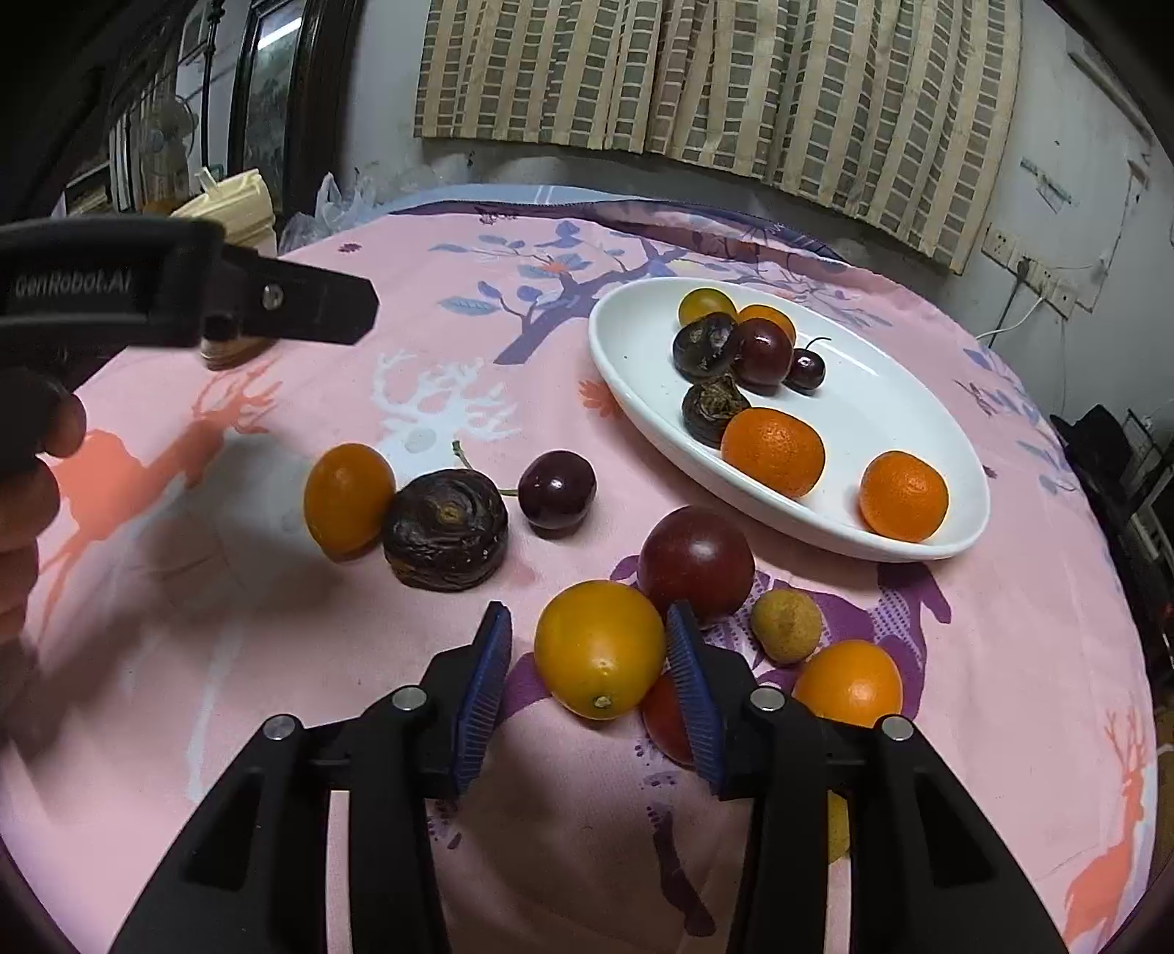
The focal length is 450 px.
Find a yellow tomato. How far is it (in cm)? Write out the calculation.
Position in the image: (601, 634)
Endpoints: (546, 607), (651, 686)
Apparent span = sqrt((651 - 546)**2 + (686 - 607)**2) = 131 px
Real span ~ 3.5 cm
Distance from the camera = focal length * real span / apparent span = 450 * 3.5 / 131 = 12.0 cm
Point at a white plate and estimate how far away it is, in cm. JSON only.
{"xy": [870, 409], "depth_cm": 26.6}
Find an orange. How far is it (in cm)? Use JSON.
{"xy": [902, 492], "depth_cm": 16.0}
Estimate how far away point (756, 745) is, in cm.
6.8
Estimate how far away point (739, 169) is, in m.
0.713
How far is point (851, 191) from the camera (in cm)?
68.1
